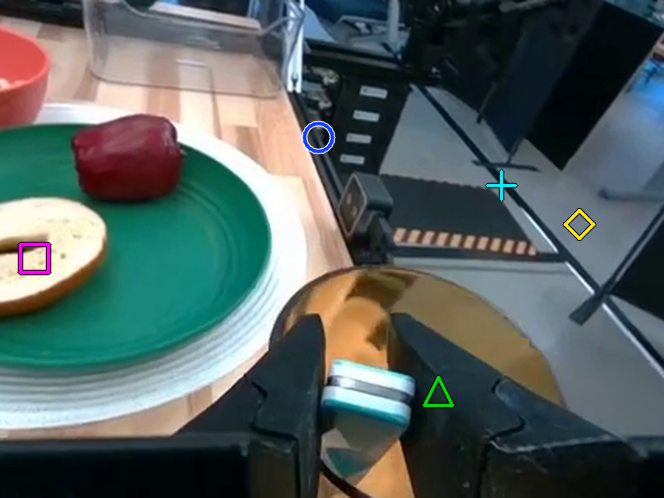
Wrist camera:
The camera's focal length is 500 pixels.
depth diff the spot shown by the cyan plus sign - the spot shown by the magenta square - 2.60 m
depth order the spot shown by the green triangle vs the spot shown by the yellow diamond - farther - the spot shown by the yellow diamond
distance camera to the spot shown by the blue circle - 0.62 m
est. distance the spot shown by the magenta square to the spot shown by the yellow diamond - 2.92 m
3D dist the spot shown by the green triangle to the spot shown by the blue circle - 0.57 m
